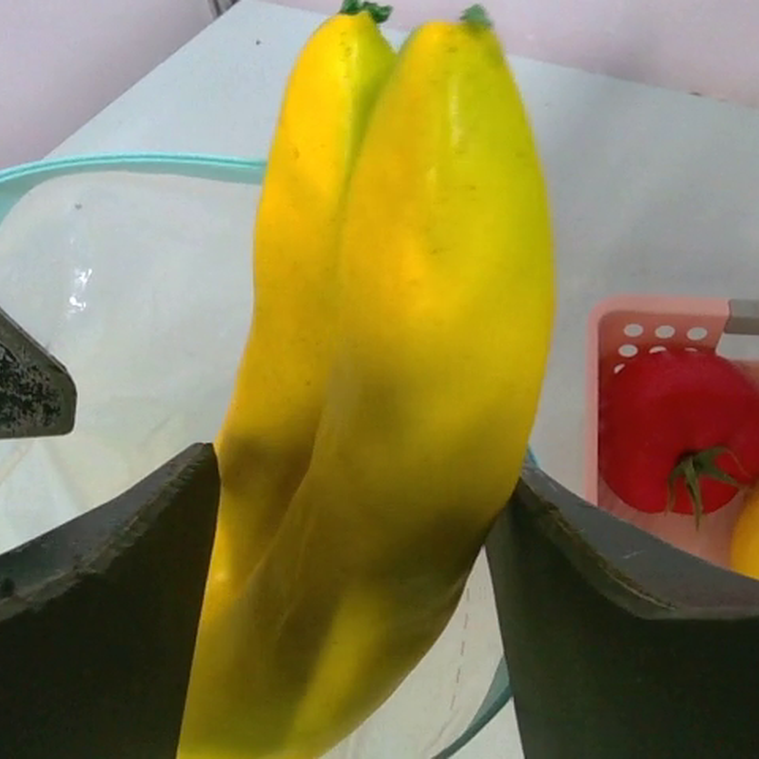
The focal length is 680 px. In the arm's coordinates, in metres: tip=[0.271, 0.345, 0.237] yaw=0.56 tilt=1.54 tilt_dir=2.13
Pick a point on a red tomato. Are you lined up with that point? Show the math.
Red tomato: pixel (687, 411)
Spot straight below the gripper: (347, 460)
Error right in the image ≈ 0.126 m
Error up in the image ≈ 0.098 m
Image right, in the arm's axes = (cos(yaw), sin(yaw)) = (cos(0.56), sin(0.56)) = (0.847, 0.531)
Image up, in the arm's axes = (-sin(yaw), cos(yaw)) = (-0.531, 0.847)
Move = error right × image right + error up × image up = 0.126 × (0.847, 0.531) + 0.098 × (-0.531, 0.847) = (0.055, 0.150) m
Goal = tip + move = (0.271, 0.345) + (0.055, 0.150) = (0.326, 0.495) m
Length of the move = √(0.055² + 0.150²) = 0.160 m
Lined up (within 0.02 m)? 0.160 ≥ 0.02, so no
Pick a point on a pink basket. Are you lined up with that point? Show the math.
Pink basket: pixel (639, 323)
Spot straight below the gripper: (347, 460)
Error right in the image ≈ 0.118 m
Error up in the image ≈ 0.149 m
Image right, in the arm's axes = (cos(yaw), sin(yaw)) = (cos(0.56), sin(0.56)) = (0.847, 0.531)
Image up, in the arm's axes = (-sin(yaw), cos(yaw)) = (-0.531, 0.847)
Move = error right × image right + error up × image up = 0.118 × (0.847, 0.531) + 0.149 × (-0.531, 0.847) = (0.021, 0.189) m
Goal = tip + move = (0.271, 0.345) + (0.021, 0.189) = (0.292, 0.534) m
Length of the move = √(0.021² + 0.189²) = 0.190 m
Lined up (within 0.02 m)? 0.190 ≥ 0.02, so no
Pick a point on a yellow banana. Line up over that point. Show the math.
Yellow banana: pixel (309, 652)
Spot straight below the gripper: (347, 460)
Error right in the image ≈ -0.007 m
Error up in the image ≈ -0.040 m
Image right, in the arm's axes = (cos(yaw), sin(yaw)) = (cos(0.56), sin(0.56)) = (0.847, 0.531)
Image up, in the arm's axes = (-sin(yaw), cos(yaw)) = (-0.531, 0.847)
Move = error right × image right + error up × image up = -0.007 × (0.847, 0.531) + (-0.040) × (-0.531, 0.847) = (0.015, -0.038) m
Goal = tip + move = (0.271, 0.345) + (0.015, -0.038) = (0.286, 0.307) m
Length of the move = √(0.015² + (-0.038)²) = 0.041 m
Lined up before the move (within 0.02 m)? 0.041 ≥ 0.02, so no
